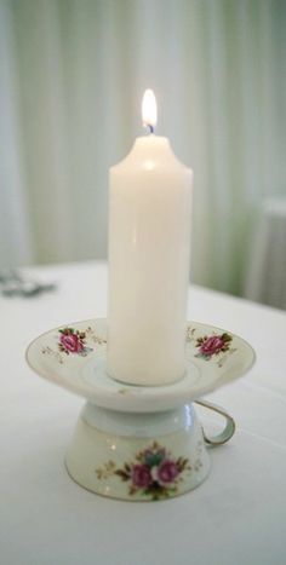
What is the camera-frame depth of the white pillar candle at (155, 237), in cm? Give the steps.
Edges: (149, 88), (146, 385)
True size parallel to the image plane ≈ 20.3 cm
Size in pixels = sqrt((149 - 146)^2 + (385 - 88)^2) = 297 px
Focal length ≈ 480 px
Distance from the camera = focal length * true size / size in pixels = 480 * 20.3 / 297 = 32.8 cm
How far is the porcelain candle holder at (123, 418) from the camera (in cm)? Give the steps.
Edges: (25, 359), (254, 359)
True size parallel to the image plane ≈ 15.6 cm
Size in pixels = 254 - 25 = 229 px
Distance from the camera = focal length * true size / size in pixels = 480 * 15.6 / 229 = 32.7 cm
